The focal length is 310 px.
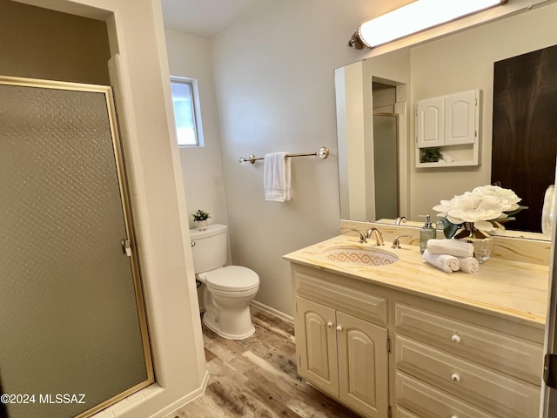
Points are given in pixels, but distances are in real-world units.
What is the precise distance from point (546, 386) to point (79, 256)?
69.8 inches

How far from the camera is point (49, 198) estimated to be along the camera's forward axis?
1.45m

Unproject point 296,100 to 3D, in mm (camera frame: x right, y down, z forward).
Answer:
(130, -787, 2229)

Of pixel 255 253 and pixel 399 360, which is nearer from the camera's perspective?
pixel 399 360

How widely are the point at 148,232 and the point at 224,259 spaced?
127 cm

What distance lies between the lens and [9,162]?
137 centimetres

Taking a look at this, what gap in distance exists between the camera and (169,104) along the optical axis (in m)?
1.65

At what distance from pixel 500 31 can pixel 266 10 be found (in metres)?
1.57

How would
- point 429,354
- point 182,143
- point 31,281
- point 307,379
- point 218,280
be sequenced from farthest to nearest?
1. point 182,143
2. point 218,280
3. point 307,379
4. point 31,281
5. point 429,354

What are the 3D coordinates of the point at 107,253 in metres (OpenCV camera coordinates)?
(-0.89, 0.23, 1.61)

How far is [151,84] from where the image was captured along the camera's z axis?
158cm

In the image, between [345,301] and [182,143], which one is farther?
[182,143]

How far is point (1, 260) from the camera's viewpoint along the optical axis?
1383 millimetres

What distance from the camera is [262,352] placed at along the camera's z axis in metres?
2.27

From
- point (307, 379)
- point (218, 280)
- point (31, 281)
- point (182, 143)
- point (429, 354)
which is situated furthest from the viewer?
point (182, 143)

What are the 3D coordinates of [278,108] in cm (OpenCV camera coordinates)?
(0, -78, 237)

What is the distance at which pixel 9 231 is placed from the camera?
139 cm

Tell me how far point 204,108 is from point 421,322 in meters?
2.48

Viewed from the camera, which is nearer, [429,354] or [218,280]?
[429,354]

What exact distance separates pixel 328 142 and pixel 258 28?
43.6 inches

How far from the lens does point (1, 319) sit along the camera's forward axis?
139 centimetres

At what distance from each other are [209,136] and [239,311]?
1615 millimetres

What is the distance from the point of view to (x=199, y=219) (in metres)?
2.78
